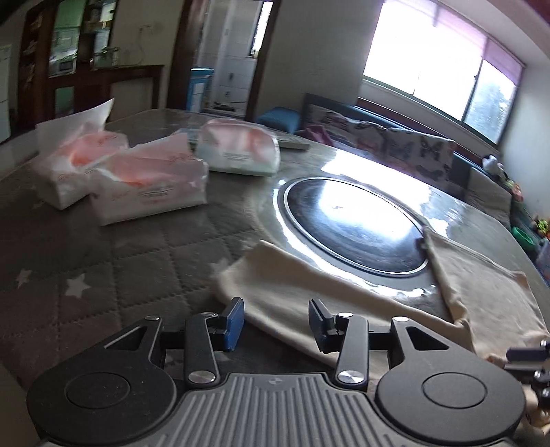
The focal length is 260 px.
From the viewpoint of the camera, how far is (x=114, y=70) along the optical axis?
1215 mm

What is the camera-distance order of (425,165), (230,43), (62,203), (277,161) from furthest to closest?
(230,43) > (425,165) > (277,161) > (62,203)

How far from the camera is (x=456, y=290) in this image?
9.70 inches

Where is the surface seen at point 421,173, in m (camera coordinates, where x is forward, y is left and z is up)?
(1.647, -1.102, 0.514)

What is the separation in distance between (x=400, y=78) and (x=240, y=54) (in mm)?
2558

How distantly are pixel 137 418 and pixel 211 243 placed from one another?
0.204m

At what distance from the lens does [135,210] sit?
0.748 feet

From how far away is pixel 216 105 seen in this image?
370.0 centimetres

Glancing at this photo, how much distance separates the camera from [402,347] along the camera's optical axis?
7.1cm

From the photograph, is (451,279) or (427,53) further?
(427,53)

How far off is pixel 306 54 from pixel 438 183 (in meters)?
1.428

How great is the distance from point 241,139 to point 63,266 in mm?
270

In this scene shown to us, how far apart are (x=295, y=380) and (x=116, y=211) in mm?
237

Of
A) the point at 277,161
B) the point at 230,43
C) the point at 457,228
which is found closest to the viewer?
the point at 277,161

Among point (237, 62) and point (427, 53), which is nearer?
point (427, 53)

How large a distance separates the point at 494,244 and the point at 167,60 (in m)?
2.486

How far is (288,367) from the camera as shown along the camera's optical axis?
156mm

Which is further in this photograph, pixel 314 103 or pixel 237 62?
pixel 237 62

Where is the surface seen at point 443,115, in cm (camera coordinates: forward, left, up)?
(203.9, -178.9, 134.6)

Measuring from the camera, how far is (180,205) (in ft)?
0.838

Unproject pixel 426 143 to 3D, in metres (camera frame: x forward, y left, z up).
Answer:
(1.575, -1.138, 0.740)

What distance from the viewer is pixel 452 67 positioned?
5.764 ft

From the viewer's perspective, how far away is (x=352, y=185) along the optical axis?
44.3 cm
